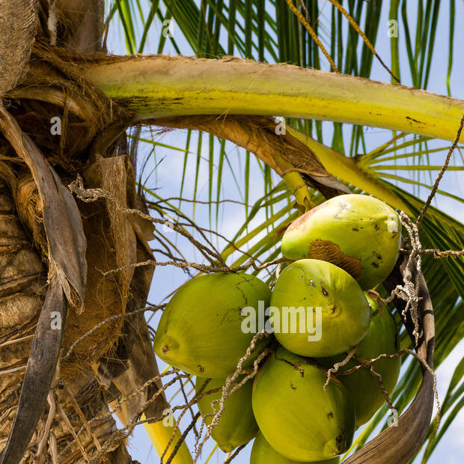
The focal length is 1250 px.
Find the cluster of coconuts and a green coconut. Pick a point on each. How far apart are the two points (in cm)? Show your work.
Cluster of coconuts: at (301, 350), depth ≈ 214.7 cm
Green coconut: at (383, 367), depth ≈ 230.7 cm
Offset across the image ≈ 15.7 cm
Depth offset = 230.7 - 214.7 = 16.0 cm
Straight-line distance = √(offset across the image² + depth offset²) = √(15.7² + 16.0²) = 22.4 cm
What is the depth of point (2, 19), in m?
2.22
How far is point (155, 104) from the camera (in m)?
2.58
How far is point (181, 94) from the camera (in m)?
2.54
